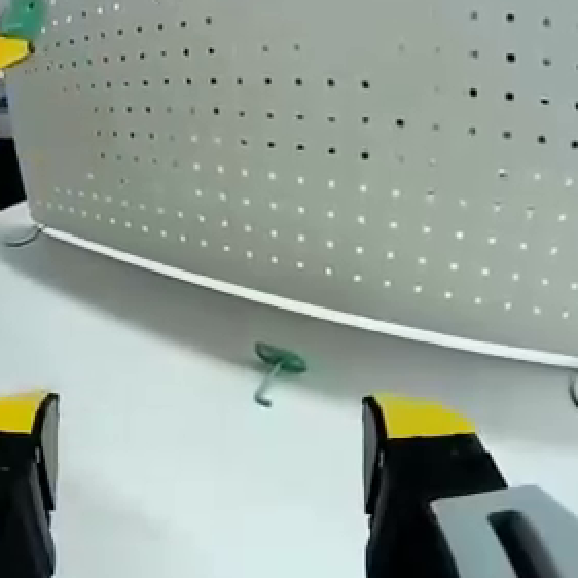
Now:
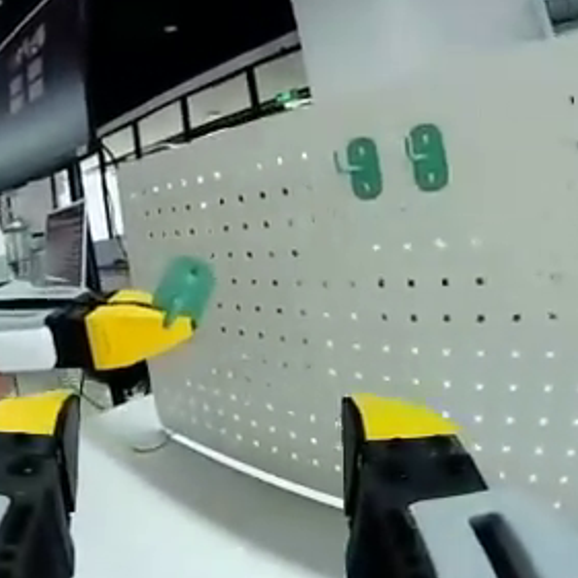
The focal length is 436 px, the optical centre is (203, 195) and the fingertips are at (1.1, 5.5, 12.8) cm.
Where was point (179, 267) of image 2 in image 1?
[20, 3]
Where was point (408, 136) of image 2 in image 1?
out of view
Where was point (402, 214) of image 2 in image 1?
out of view
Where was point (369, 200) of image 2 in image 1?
out of view
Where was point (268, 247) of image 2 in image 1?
[118, 26]
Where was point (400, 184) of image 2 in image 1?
out of view
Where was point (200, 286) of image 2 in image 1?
[35, 15]
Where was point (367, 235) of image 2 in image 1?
[201, 9]
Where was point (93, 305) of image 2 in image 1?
out of view
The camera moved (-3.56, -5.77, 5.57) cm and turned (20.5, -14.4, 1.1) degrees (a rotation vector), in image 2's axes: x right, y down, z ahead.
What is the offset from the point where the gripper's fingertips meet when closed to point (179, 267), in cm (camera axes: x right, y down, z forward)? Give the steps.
In image 1: (20, 3)
Lens distortion: too large to triangulate
Depth by eye ≈ 20.7 cm
Right of the camera = (x - centre x) · depth / focal length = (179 - 203) · 20.7 / 436 = -1.1 cm
Down from the camera = (y - centre y) · depth / focal length = (267 - 195) · 20.7 / 436 = 3.4 cm
Offset = (right, down, depth) - fingertips = (-1.1, 3.4, 20.7) - (1.1, 5.5, 12.8) = (-2.2, -2.1, 7.9) cm
If I closed now, would that point be between the fingertips? no
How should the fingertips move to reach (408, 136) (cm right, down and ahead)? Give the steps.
In image 1: out of view, so can't triangulate
Depth by eye ≈ 27.2 cm
Right of the camera ≈ 14.0 cm
Down from the camera ≈ -4.0 cm
Offset = (right, down, depth) - fingertips = (14.0, -4.0, 27.2) - (1.1, 5.5, 12.8) = (12.9, -9.5, 14.4) cm
If I closed now, would that point be between the fingertips? no
